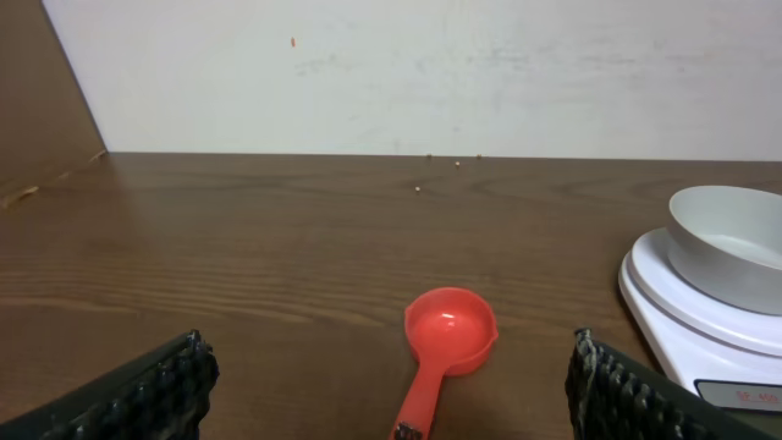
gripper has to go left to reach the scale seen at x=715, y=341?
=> No
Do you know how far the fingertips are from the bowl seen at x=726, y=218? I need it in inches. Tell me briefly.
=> Approximately 14.6 in.
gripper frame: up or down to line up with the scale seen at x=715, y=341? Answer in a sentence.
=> It's down.
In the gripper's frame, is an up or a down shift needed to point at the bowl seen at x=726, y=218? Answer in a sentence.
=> It's down.
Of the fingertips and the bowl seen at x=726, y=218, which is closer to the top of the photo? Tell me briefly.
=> The bowl seen at x=726, y=218 is closer to the top edge than the fingertips.
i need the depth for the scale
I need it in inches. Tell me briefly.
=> Close to 10.6 in.
